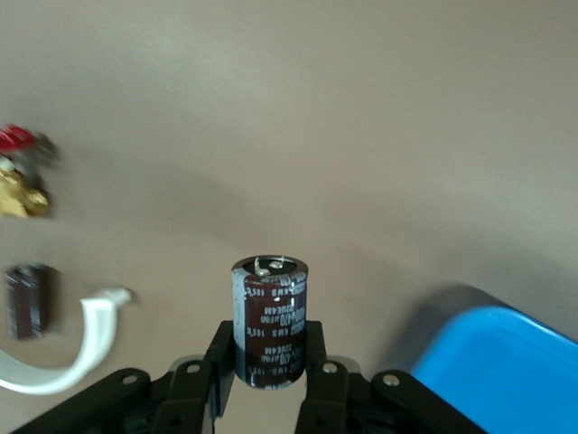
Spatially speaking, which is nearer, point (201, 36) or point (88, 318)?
point (201, 36)

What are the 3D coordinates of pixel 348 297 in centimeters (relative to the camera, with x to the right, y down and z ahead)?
(4.5, 6.1, 28.3)

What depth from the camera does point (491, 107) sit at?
24.1 centimetres

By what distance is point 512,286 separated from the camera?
0.26m

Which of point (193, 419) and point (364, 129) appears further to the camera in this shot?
point (364, 129)

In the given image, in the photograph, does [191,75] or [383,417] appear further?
[191,75]

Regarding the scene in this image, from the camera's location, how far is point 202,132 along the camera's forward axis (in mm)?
274

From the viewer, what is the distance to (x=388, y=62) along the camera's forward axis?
0.806 ft

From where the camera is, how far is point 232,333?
0.15 meters

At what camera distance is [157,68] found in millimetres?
269

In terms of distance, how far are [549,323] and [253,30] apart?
312 millimetres

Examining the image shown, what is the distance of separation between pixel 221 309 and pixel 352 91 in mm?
205

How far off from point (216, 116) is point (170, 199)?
7.8 cm

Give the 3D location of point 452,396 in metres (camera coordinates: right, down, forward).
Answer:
(0.131, 0.144, 0.284)

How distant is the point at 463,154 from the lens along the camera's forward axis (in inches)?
9.84

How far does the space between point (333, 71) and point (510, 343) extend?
24.6cm

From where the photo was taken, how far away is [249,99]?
0.866ft
